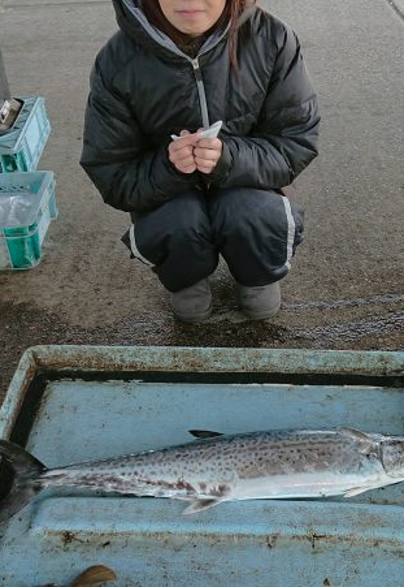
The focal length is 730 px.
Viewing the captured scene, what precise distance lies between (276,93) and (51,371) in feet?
4.81

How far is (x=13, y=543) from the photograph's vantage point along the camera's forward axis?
2.16m

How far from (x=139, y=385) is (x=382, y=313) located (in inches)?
50.6

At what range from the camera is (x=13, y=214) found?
3971 millimetres

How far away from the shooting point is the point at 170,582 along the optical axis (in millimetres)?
2003

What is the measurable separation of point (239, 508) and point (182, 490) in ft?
0.60

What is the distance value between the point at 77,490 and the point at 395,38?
5846mm

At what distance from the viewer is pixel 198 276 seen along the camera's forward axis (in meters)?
3.24

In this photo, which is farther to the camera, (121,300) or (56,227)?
(56,227)

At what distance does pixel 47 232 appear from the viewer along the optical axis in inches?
167

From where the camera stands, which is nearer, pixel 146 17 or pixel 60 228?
pixel 146 17

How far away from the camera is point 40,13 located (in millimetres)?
8613

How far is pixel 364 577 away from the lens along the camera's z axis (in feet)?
6.48

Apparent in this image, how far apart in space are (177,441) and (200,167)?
1043 mm

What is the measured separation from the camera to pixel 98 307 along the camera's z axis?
11.8ft

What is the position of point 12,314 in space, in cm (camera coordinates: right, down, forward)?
(-92, 10, 358)

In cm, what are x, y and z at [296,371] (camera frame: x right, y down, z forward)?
(35, 29, 271)

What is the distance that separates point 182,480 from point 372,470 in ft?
1.89

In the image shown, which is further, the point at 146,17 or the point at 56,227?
the point at 56,227

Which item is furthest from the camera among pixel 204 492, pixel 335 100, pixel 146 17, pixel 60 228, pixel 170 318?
pixel 335 100

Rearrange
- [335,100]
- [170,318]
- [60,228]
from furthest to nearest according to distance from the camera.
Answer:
[335,100] > [60,228] > [170,318]

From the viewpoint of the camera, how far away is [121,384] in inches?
108

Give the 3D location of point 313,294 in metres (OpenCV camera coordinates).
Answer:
(0.55, 0.01, 3.56)
